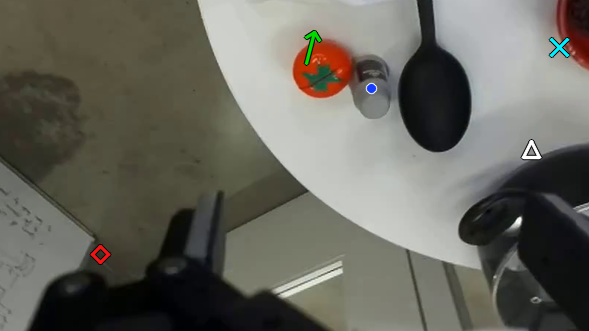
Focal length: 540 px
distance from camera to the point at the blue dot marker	20.6 inches
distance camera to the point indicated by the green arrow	22.0 inches
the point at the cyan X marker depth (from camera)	22.2 inches
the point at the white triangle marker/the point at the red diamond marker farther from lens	the point at the red diamond marker
